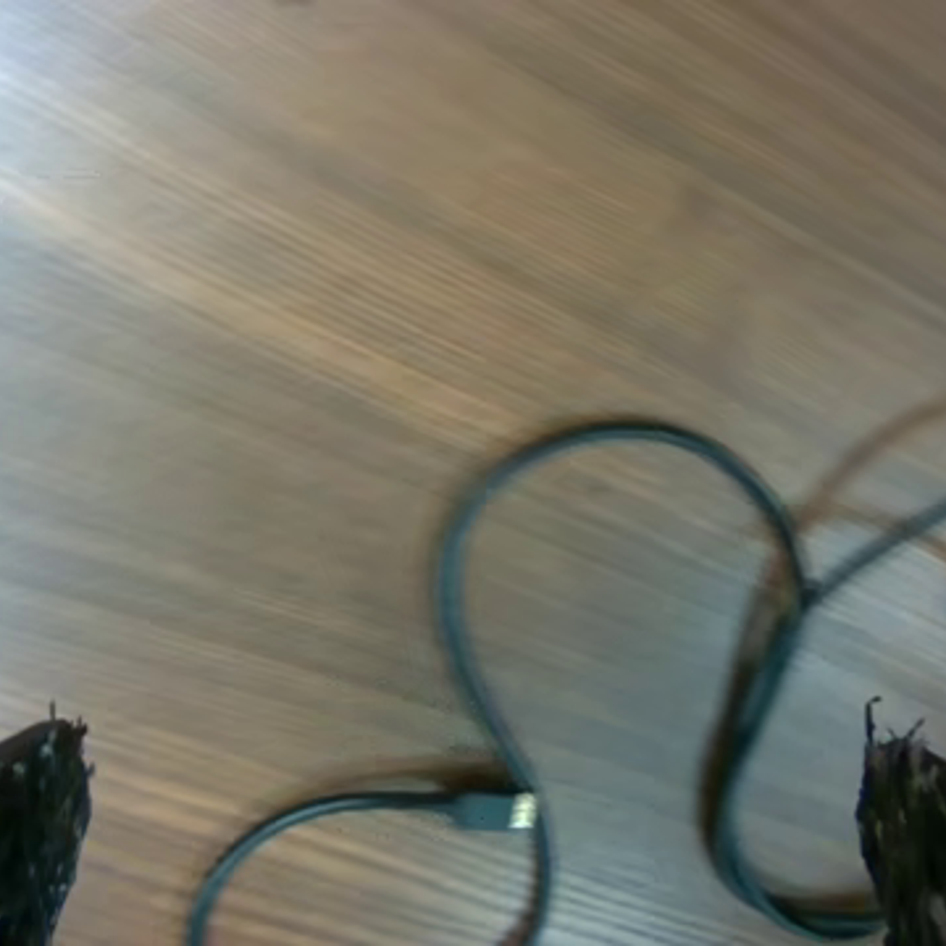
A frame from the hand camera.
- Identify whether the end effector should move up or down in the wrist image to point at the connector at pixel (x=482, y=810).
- Down
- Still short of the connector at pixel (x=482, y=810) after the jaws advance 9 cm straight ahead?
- Yep
